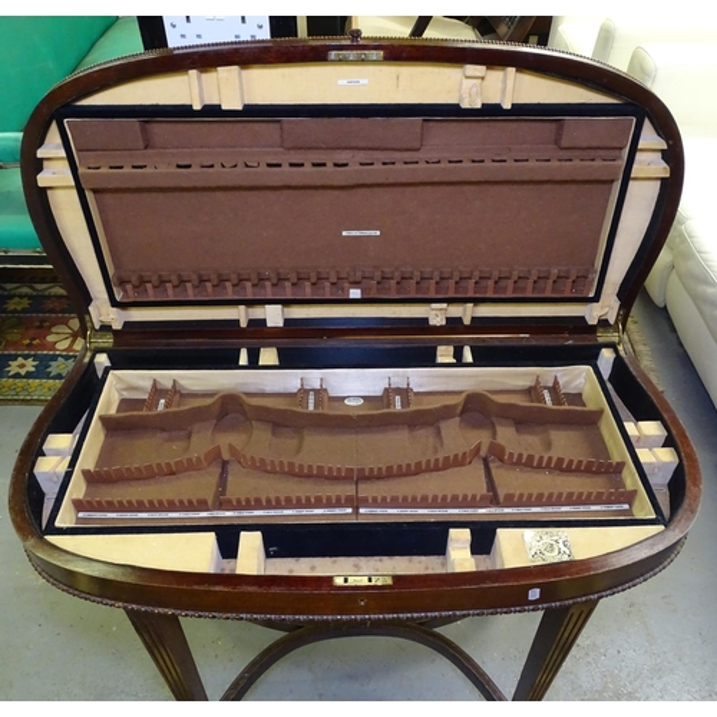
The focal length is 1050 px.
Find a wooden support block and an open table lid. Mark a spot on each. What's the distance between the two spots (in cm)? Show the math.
Wooden support block: pixel (148, 549), depth ≈ 133.6 cm
Open table lid: pixel (350, 187), depth ≈ 146.2 cm
Offset across the image ≈ 54.8 cm
Depth offset = 146.2 − 133.6 = 12.6 cm
Distance = √(offset across the image² + depth offset²) = √(54.8² + 12.6²) = 56.2 cm
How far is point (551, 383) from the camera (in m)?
1.627
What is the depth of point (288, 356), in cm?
161.1
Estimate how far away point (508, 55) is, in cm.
133.0
